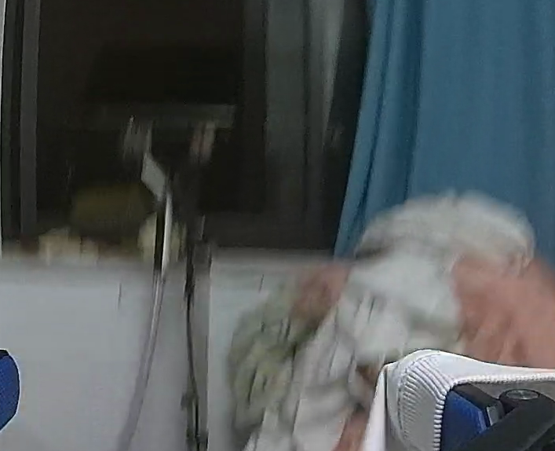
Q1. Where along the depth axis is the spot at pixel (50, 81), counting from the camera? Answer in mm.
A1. 1527 millimetres

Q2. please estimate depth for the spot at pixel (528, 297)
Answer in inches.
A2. 43.9 inches

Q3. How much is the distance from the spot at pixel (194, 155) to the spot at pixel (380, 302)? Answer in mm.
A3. 726 millimetres

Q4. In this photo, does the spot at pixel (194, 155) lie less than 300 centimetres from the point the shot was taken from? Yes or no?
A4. yes

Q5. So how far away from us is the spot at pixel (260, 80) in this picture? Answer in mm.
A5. 1586 millimetres

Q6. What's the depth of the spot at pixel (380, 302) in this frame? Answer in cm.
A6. 110.7 centimetres

